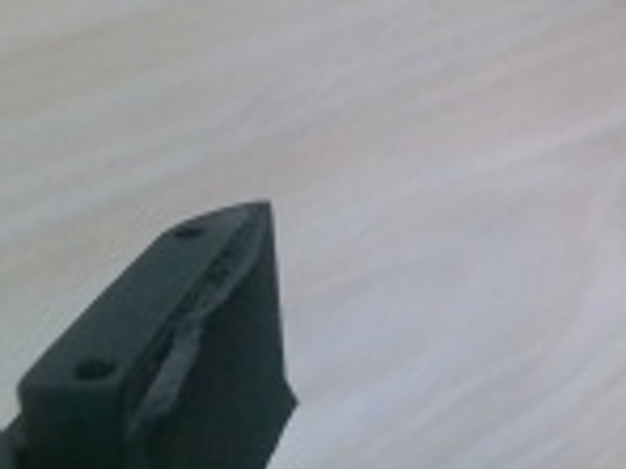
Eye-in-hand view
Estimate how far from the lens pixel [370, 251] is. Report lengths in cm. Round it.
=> The camera is 18 centimeters from pixel [370, 251].
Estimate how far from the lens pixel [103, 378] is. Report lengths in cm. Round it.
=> The camera is 7 centimeters from pixel [103, 378].
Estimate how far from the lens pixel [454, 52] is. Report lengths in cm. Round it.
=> The camera is 20 centimeters from pixel [454, 52].
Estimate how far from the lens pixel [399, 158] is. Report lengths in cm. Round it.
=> The camera is 19 centimeters from pixel [399, 158].
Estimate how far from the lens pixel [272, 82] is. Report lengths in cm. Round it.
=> The camera is 19 centimeters from pixel [272, 82].
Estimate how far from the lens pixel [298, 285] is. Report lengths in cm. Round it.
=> The camera is 18 centimeters from pixel [298, 285].
